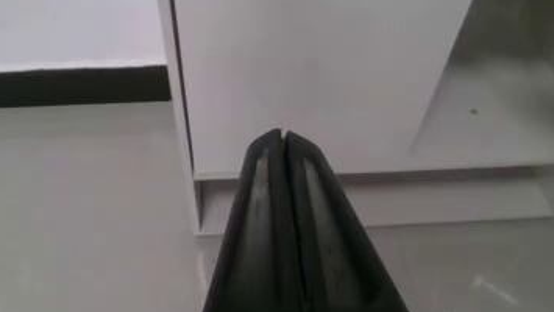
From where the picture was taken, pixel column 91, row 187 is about 635 mm away.
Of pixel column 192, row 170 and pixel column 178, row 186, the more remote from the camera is pixel column 178, row 186.
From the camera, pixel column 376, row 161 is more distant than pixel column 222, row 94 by 99 mm.
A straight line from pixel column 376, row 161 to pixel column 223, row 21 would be 234 mm long.
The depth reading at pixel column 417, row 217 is 649 mm.
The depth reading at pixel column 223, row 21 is 375 mm.
